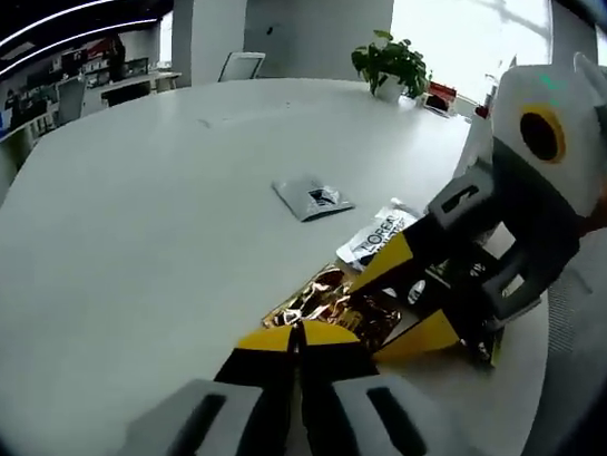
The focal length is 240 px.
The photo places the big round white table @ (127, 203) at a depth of 7.4in.
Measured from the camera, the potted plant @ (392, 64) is 29.8in away.
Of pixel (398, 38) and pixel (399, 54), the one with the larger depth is pixel (398, 38).
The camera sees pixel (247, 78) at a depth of 46.5in.
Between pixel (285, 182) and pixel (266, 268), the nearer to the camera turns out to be pixel (266, 268).
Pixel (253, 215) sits 7.8in from the camera.
